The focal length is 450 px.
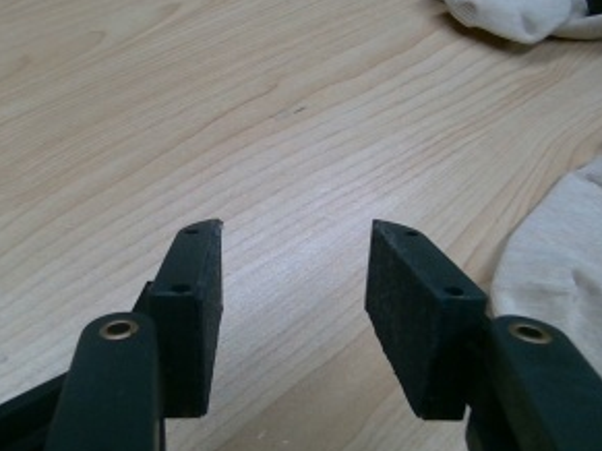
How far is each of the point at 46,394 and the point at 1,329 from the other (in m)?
0.10

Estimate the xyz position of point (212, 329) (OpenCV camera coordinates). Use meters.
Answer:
(-0.018, 0.021, 0.087)

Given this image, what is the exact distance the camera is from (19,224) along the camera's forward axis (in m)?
0.17

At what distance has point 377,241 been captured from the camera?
0.10 meters

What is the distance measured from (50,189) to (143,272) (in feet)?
0.19

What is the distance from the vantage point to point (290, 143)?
0.677 feet

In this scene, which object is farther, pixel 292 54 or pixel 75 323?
pixel 292 54

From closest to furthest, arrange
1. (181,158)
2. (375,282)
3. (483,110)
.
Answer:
1. (375,282)
2. (181,158)
3. (483,110)

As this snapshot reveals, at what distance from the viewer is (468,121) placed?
22.7 cm

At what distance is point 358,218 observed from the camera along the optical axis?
0.608 feet

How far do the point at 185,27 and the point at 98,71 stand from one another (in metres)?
0.06

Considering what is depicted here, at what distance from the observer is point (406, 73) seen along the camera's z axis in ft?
0.81

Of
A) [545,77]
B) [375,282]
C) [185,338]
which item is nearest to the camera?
[185,338]

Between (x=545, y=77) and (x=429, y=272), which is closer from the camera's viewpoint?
(x=429, y=272)

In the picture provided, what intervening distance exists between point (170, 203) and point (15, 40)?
0.15m

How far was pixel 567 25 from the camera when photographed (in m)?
0.27

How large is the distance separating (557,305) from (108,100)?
0.21 meters

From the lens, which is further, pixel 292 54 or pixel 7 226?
pixel 292 54

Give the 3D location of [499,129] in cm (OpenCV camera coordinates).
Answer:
(9.4, -4.6, 22.6)

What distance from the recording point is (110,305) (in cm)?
15.1

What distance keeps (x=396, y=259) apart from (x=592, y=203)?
149 mm

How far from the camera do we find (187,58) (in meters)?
0.23

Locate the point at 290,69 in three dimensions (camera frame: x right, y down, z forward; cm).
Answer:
(-0.6, -8.2, 23.8)
